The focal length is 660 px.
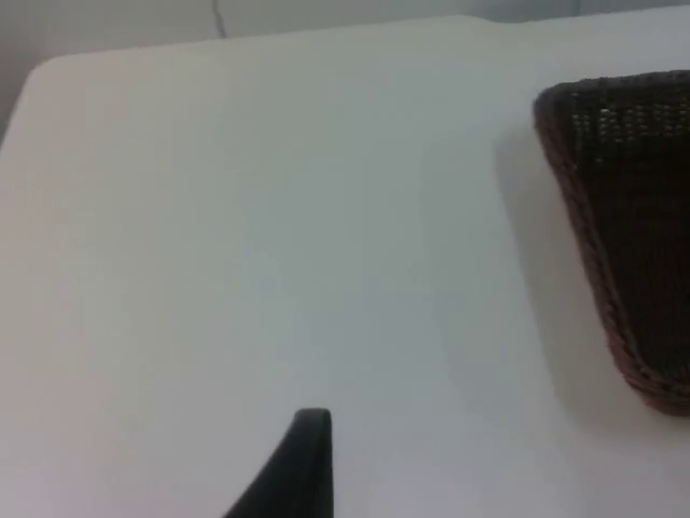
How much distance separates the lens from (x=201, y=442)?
0.410 m

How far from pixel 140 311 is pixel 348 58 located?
1.186 ft

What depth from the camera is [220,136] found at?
0.617 metres

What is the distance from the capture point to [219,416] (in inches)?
16.59

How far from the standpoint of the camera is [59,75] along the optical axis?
700mm

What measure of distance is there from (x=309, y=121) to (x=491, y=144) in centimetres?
17.0

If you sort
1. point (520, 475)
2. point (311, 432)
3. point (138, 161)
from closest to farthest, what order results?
point (311, 432), point (520, 475), point (138, 161)

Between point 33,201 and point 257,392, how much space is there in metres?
0.282

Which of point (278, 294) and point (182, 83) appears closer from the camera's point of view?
point (278, 294)

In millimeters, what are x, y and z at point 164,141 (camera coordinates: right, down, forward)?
(-171, -119, 616)

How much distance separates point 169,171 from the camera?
58.7 centimetres

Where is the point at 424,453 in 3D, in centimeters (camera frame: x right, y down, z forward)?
(4.5, 11.0, 39.8)

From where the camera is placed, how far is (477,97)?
63.7 cm

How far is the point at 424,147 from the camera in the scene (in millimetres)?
593

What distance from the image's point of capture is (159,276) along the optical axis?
0.503m

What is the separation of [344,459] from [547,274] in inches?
8.13

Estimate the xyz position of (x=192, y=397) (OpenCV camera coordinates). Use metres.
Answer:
(-0.102, 0.082, 0.431)

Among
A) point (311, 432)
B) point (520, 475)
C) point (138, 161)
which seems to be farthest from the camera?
point (138, 161)

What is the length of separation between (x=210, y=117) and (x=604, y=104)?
35.3 centimetres

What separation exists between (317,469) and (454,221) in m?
0.414

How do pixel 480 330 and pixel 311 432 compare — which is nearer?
pixel 311 432

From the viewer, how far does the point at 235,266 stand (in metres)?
0.506

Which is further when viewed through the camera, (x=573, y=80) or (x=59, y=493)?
(x=573, y=80)
